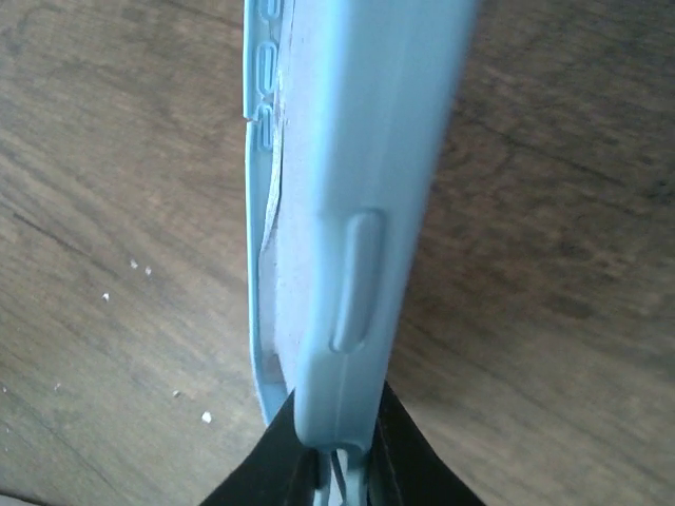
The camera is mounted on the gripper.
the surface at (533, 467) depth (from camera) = 119 mm
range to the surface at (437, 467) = 57 mm
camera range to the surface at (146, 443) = 186 mm
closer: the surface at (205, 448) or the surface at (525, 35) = The surface at (525, 35)
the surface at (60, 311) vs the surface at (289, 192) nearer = The surface at (289, 192)
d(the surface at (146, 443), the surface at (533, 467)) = 161 mm
